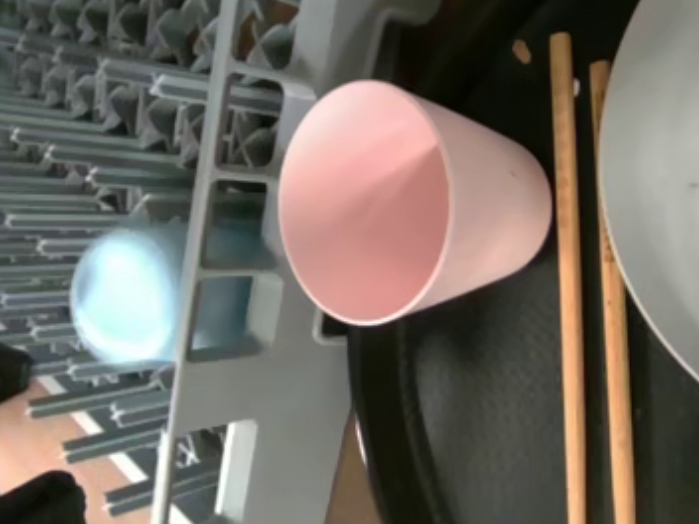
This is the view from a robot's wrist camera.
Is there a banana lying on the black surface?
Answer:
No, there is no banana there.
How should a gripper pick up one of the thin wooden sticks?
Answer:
Pinch it gently near the middle.
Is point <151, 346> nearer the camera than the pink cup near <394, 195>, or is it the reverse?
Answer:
the pink cup near <394, 195>
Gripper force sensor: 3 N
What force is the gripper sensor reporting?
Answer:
3 N
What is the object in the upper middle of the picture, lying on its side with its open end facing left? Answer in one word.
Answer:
Cup
